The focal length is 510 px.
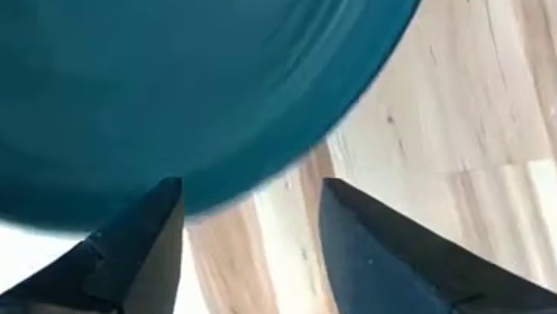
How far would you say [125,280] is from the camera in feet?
0.207

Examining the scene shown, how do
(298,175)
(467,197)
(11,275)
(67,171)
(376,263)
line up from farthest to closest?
(11,275)
(298,175)
(467,197)
(67,171)
(376,263)

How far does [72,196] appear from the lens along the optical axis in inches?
6.07

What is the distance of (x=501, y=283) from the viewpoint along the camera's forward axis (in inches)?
2.71

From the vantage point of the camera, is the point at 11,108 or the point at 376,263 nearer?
the point at 376,263

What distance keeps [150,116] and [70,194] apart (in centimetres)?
3.6

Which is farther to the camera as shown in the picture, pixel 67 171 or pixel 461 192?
pixel 461 192

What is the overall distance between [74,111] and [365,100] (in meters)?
0.133

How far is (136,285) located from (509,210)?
19.7 centimetres

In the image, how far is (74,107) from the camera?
16.2 centimetres

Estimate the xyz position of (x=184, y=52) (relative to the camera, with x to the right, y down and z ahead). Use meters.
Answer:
(-0.031, -0.035, 0.165)

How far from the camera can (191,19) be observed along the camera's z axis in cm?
16.4

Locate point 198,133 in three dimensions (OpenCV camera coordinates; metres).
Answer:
(-0.026, -0.008, 0.162)

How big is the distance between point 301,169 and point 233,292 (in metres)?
0.078

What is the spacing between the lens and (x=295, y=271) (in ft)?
0.856

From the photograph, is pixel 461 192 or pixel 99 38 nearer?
pixel 99 38

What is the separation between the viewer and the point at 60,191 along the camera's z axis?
0.155 metres

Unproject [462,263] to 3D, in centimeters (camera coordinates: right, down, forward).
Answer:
(2.5, 1.4, 7.4)

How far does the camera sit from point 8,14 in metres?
0.161

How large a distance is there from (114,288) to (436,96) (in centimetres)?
19.4

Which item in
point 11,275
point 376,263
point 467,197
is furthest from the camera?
point 11,275

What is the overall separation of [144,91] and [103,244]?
0.101m

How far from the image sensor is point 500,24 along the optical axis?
0.712 feet
